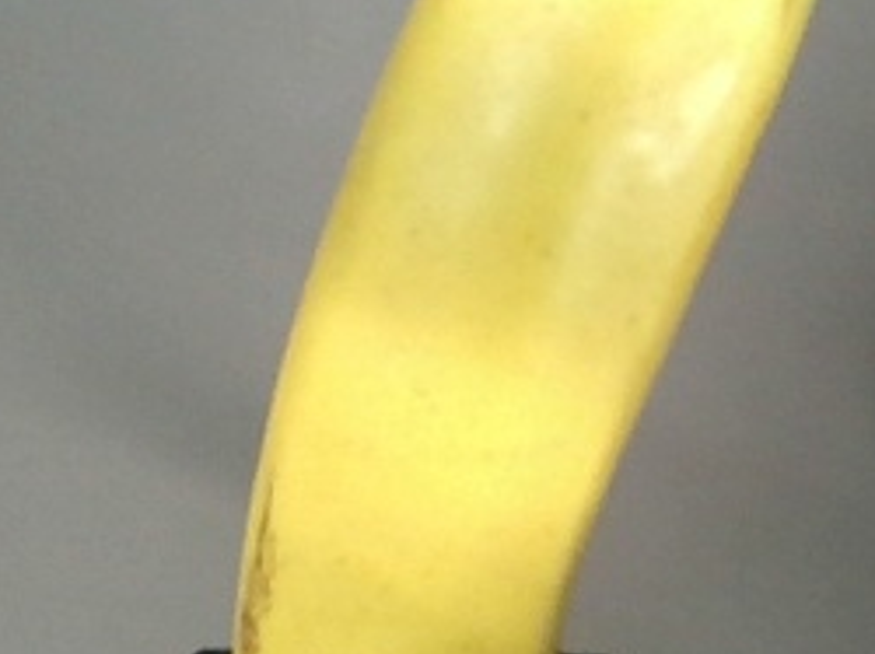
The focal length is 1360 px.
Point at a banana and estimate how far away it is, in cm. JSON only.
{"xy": [607, 19], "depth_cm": 11.3}
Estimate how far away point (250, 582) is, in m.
0.140
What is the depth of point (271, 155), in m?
0.338
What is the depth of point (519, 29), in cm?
11.6
